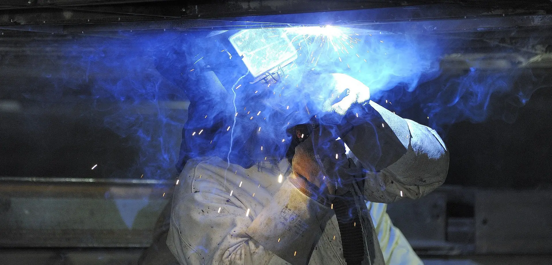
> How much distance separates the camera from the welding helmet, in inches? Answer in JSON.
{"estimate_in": 37.1}
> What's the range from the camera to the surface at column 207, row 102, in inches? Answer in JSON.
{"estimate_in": 38.6}
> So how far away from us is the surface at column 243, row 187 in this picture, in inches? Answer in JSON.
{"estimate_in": 38.5}
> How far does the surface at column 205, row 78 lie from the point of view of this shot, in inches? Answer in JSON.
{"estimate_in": 36.9}
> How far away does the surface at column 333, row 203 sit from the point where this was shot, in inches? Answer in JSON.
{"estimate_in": 36.2}
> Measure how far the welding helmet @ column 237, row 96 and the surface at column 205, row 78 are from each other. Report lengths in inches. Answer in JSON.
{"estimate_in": 3.0}
